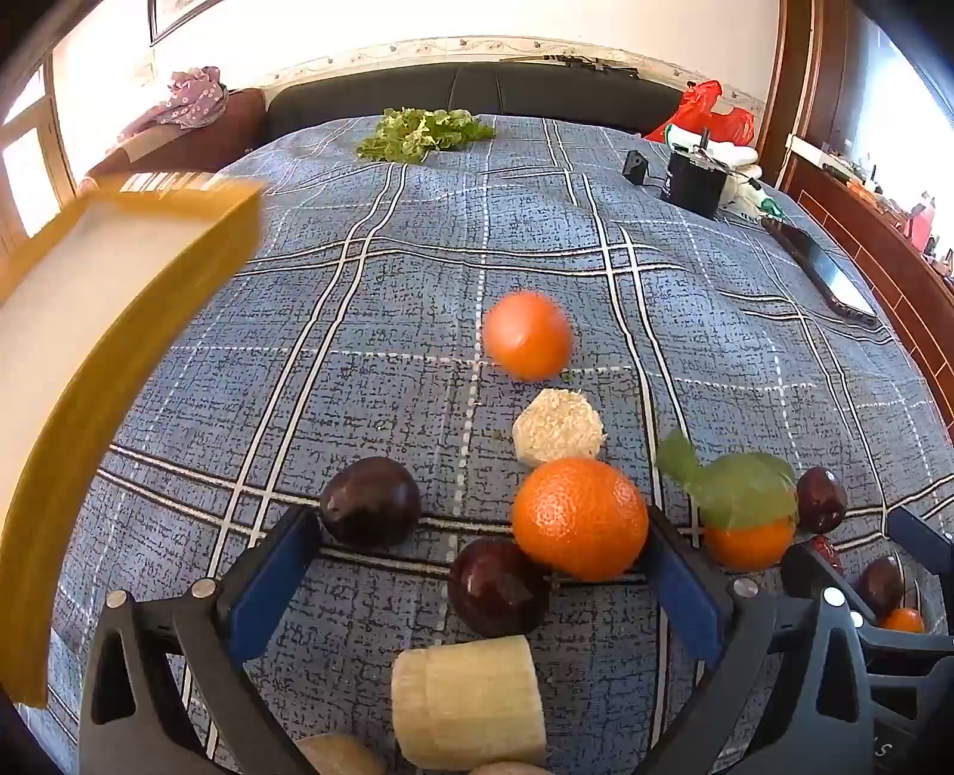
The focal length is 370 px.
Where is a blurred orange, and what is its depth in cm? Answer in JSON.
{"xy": [528, 334], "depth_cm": 12.9}
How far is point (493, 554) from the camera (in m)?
0.085
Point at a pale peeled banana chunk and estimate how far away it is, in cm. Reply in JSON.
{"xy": [471, 701], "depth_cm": 5.5}
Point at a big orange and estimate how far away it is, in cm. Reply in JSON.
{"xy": [580, 517], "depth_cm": 8.0}
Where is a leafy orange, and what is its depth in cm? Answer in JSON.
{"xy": [749, 540], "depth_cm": 8.3}
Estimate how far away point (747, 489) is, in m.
0.086
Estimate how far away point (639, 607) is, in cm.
9.2
